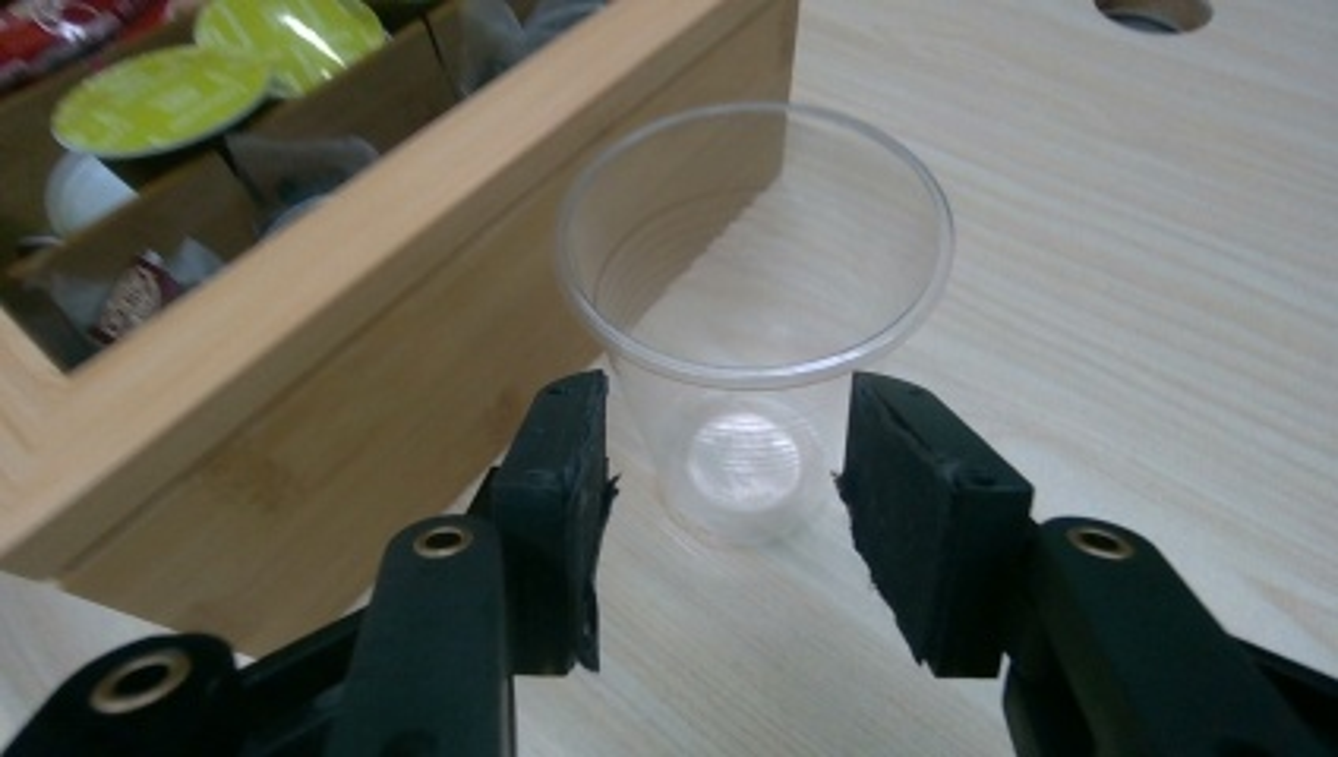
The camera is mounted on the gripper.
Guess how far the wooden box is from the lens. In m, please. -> about 0.131 meters
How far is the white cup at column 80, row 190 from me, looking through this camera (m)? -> about 0.199 meters
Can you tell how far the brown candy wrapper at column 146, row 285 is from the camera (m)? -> about 0.147 meters
